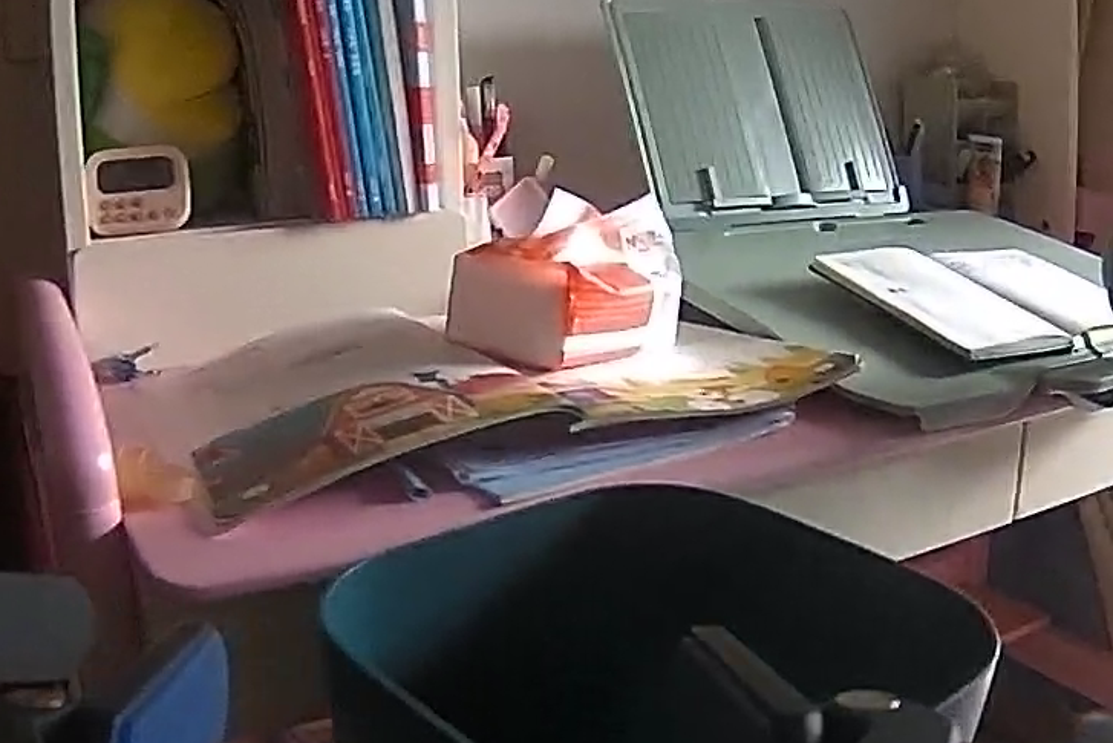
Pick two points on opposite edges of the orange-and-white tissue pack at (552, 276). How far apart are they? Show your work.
Actual span ≈ 14.6 cm
Endpoints: (455, 261), (679, 296)
Span in the image = √((679 - 455)² + (296 - 261)²) = 227 px
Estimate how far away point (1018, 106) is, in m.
1.236
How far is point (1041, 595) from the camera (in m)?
1.329
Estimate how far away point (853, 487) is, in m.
0.625
